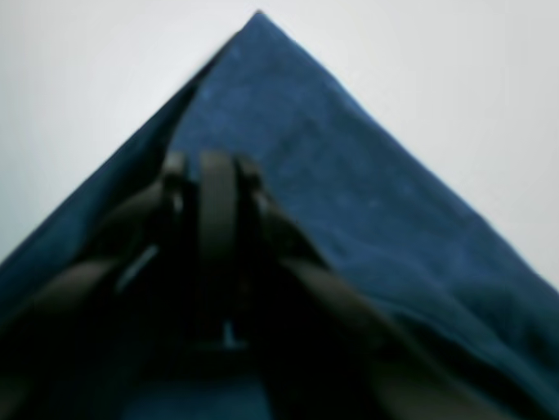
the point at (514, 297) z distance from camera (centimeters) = 25.9
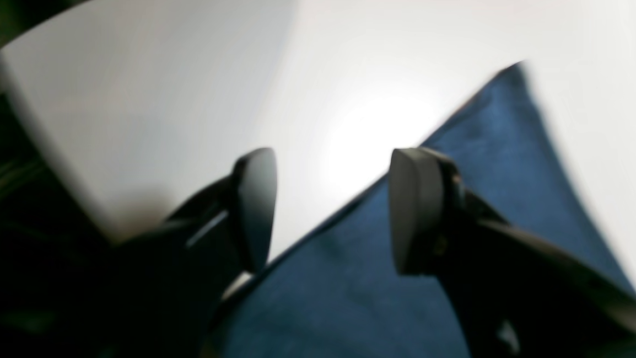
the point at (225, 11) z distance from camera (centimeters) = 19.8
